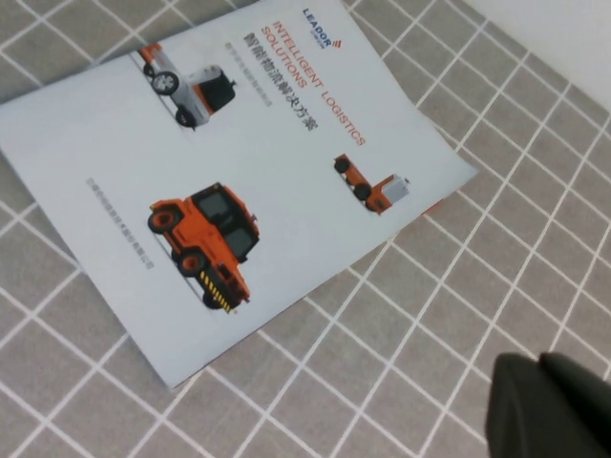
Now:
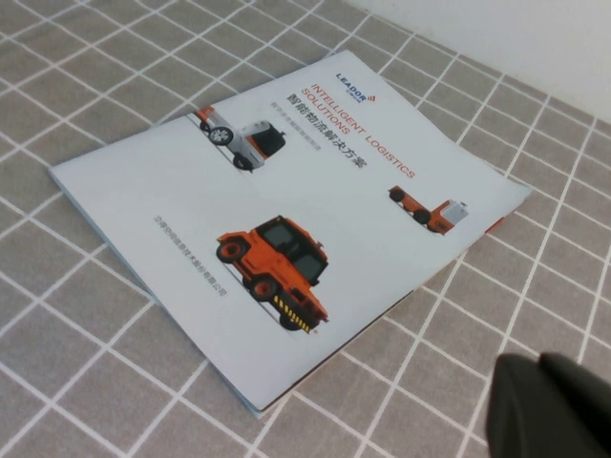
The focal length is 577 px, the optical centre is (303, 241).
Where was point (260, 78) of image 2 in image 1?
[219, 7]
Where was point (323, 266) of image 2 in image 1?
[253, 242]
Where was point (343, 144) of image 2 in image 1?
[296, 100]
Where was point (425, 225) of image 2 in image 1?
[363, 202]
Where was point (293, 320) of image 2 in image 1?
[216, 298]
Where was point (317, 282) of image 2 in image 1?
[245, 259]
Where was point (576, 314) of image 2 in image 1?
[487, 303]
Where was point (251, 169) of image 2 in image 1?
[194, 126]
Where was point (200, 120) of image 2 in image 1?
[144, 62]
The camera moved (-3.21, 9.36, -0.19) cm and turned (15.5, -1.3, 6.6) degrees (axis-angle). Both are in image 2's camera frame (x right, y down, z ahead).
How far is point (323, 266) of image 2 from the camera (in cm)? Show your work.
Same point in image 1: (253, 242)
Lens distortion: small
Corrected for the turn = (253, 242) rotated by (-15.5, 1.3, -6.6) degrees = (274, 407)
Disparity in y = 407 - 266 = 141 px
Pixels from centre = 407 - 241 = 166 px
Depth = (focal length * move down - pixels from centre * move ahead) / disparity = (577 * 9.36 - 166 * (-0.19)) / 141 = (5400.72 - (-31.54)) / 141 = 5432.26 / 141 = 38.5 cm
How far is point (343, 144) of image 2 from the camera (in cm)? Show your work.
Same point in image 1: (296, 100)
Lens distortion: small
Corrected for the turn = (296, 100) rotated by (-15.5, 1.3, -6.6) degrees = (302, 259)
Disparity in y = 259 - 144 = 115 px
Pixels from centre = 259 - 241 = 18 px
Depth = (focal length * move down - pixels from centre * move ahead) / disparity = (577 * 9.36 - 18 * (-0.19)) / 115 = (5400.72 - (-3.42)) / 115 = 5404.14 / 115 = 47.0 cm
